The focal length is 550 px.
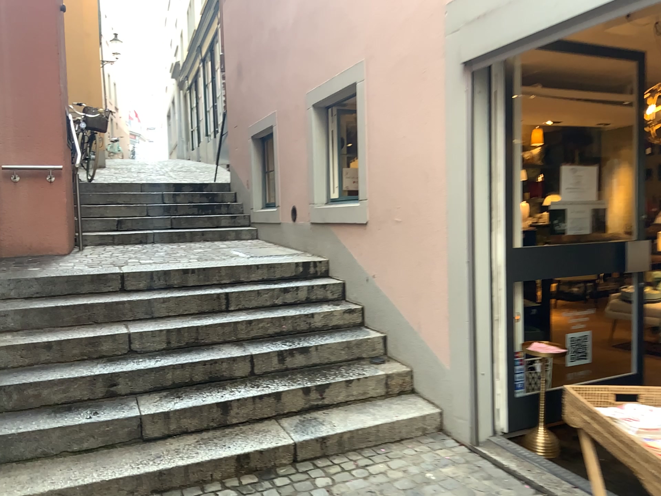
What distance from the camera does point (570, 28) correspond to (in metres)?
2.36

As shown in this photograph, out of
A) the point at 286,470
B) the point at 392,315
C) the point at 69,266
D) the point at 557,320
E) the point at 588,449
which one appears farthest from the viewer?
the point at 69,266

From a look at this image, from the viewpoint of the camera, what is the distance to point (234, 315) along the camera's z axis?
13.5 ft

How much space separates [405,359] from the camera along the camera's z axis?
3.83 m

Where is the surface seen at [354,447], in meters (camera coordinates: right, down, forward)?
(0.17, 1.16, 3.19)

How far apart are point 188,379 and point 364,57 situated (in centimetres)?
263

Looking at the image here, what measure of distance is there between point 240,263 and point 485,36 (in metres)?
2.77

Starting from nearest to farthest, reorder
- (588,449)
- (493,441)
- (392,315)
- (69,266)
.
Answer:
(588,449) → (493,441) → (392,315) → (69,266)

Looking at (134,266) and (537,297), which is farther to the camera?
(134,266)

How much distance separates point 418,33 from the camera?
3.47 m

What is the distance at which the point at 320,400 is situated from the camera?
3.46m

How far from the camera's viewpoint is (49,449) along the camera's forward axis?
2.85 metres

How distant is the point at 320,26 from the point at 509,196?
260cm

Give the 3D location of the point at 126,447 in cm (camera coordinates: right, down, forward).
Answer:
(-107, 107, 296)

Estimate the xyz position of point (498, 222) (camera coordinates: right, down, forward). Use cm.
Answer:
(101, -15, 319)

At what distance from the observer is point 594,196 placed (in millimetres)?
3447

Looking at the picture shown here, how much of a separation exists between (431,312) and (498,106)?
1.30 m

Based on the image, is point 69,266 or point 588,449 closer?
point 588,449

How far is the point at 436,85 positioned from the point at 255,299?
85.7 inches

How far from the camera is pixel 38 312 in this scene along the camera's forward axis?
377 cm

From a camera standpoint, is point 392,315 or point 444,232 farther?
point 392,315

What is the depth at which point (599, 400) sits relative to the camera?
1.90 meters

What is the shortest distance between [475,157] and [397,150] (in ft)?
2.58
